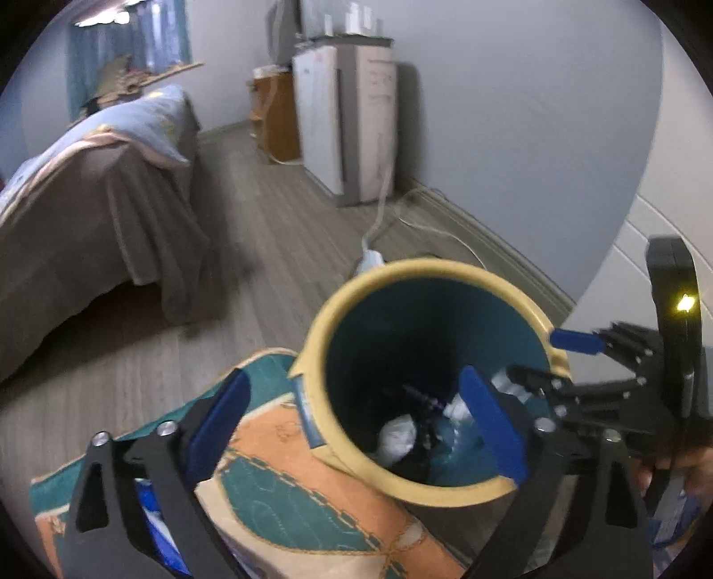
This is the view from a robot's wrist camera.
please estimate depth for point column 179, row 399
Give it in cm. A rough figure will do.
45 cm.
Which one's further back, point column 470, row 118 or point column 412, row 304?
Point column 470, row 118.
Okay, point column 380, row 295 versus point column 362, row 255: which one's closer to the camera?
Point column 380, row 295.
Determine whether point column 290, row 355 is positioned at a distance of less than 10 cm from the camera. (yes/no)
No.
